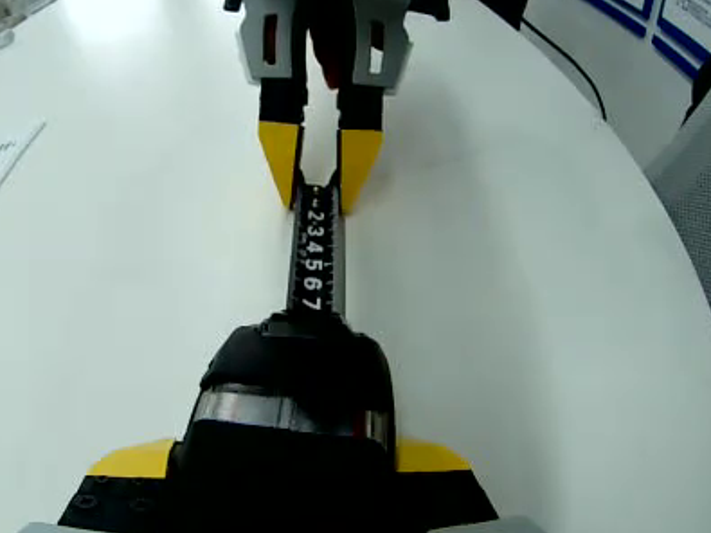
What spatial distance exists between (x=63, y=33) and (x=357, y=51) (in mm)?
694

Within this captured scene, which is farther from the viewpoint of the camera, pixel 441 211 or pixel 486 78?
pixel 486 78

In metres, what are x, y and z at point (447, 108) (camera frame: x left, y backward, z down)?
(-0.081, -0.296, -0.130)

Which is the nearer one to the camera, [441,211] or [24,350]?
[24,350]

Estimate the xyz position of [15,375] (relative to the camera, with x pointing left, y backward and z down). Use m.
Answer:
(0.173, -0.133, 0.060)

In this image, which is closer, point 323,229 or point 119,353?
point 119,353

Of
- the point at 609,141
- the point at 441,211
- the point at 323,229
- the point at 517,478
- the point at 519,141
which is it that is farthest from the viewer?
the point at 609,141

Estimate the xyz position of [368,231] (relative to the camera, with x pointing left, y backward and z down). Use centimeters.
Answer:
(-0.7, -20.8, -1.9)

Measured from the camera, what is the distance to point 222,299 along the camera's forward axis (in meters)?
0.18

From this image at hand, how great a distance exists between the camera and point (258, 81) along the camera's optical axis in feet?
0.57

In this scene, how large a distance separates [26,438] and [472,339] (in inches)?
8.77

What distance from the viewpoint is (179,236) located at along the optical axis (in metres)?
0.20

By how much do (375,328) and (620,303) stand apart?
0.523 feet

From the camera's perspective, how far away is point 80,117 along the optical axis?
0.27 metres

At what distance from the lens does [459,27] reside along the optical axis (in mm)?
447

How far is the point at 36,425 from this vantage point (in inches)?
4.80

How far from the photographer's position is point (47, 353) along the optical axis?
0.472ft

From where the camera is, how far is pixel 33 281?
0.546 feet

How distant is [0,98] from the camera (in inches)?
12.25

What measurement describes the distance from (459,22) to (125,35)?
49.4 centimetres

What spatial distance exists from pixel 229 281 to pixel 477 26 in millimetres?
526

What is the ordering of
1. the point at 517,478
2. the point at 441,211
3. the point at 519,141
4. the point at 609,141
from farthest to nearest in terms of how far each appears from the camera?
the point at 609,141, the point at 519,141, the point at 441,211, the point at 517,478

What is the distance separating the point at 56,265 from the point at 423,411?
0.707 feet
